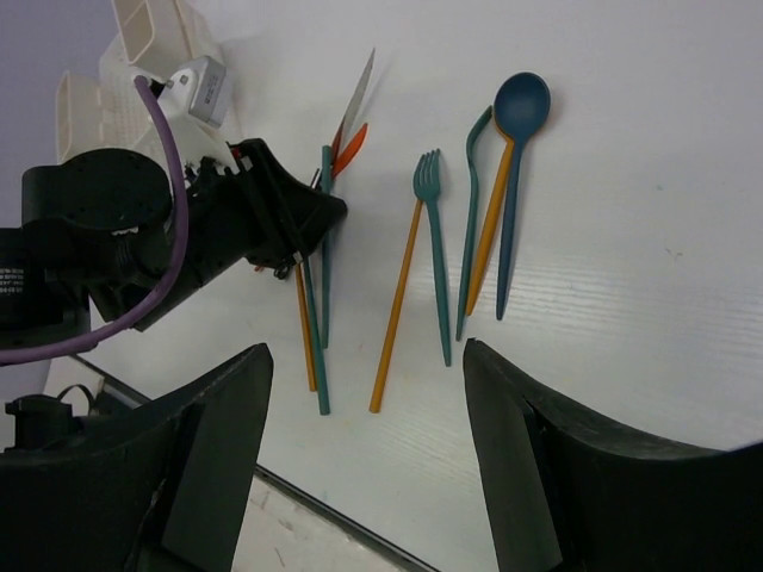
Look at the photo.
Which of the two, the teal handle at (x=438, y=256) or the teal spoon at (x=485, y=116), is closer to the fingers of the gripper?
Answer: Measured against the teal handle at (x=438, y=256) and the teal spoon at (x=485, y=116), the gripper tips sit closer to the teal handle.
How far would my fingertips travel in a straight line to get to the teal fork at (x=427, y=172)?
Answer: Distance from the claw tips to the teal fork at (x=427, y=172) is estimated at 25.8 centimeters.
